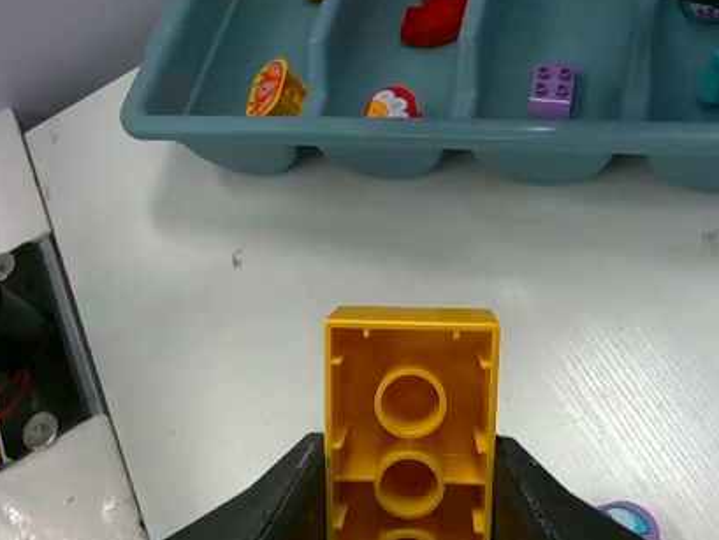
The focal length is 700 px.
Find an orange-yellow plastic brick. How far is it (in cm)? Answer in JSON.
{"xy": [408, 372], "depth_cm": 12.5}
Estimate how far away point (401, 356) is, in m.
0.130
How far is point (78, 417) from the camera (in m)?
0.524
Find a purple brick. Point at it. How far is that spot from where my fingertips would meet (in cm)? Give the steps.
Where the fingertips would meet: pixel (409, 449), depth ≈ 14.9 cm
Purple brick: pixel (552, 81), depth ≈ 52.2 cm
Forward = object depth - fingertip depth = 52.2 - 14.9 = 37.3 cm
Right of the fingertips ≈ 10.9 cm
Down from the fingertips ≈ -22.6 cm
Total distance = sqrt(forward^2 + right^2 + down^2) = sqrt(37.3^2 + 10.9^2 + (-22.6)^2) = 45.0 cm
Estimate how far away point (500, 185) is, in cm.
52.8
